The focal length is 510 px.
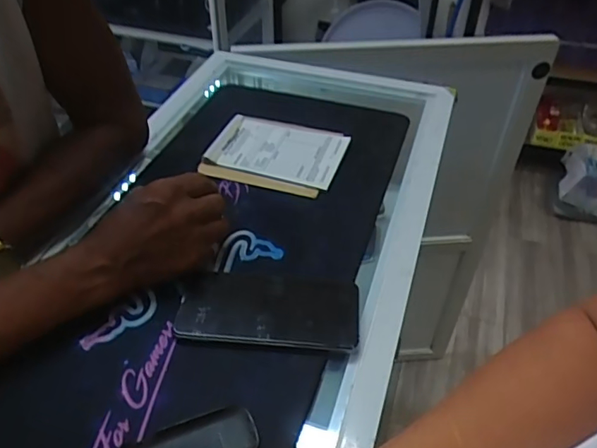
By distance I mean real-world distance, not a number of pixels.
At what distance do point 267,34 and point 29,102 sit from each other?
168.7 centimetres

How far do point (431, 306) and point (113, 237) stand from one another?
1166 mm

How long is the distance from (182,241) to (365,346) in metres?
0.199

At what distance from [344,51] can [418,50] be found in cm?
14.8

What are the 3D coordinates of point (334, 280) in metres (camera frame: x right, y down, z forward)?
(0.037, 0.057, 0.516)

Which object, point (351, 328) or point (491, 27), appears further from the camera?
point (491, 27)

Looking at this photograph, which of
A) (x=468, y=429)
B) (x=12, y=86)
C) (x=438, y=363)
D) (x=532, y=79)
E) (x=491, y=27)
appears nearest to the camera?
(x=468, y=429)

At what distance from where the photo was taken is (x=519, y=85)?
998mm

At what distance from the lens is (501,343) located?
1.814 m

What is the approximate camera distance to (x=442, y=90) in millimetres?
805

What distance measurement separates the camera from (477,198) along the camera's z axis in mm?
1208

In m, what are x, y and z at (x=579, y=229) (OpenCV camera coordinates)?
(1.132, 0.021, 2.062)

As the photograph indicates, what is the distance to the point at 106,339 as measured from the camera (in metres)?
0.472

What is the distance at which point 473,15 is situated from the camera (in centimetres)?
211.4

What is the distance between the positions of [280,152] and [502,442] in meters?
0.450

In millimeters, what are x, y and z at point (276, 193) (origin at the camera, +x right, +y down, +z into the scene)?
(-28, -38, 636)

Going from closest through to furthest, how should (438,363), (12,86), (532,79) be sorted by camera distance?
(12,86) → (532,79) → (438,363)

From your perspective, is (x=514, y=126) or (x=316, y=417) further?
(x=514, y=126)

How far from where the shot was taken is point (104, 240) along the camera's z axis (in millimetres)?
470

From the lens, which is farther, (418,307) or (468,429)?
(418,307)

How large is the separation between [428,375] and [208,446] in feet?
4.487

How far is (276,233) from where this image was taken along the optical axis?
1.875 feet

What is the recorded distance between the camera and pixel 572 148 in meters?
2.171
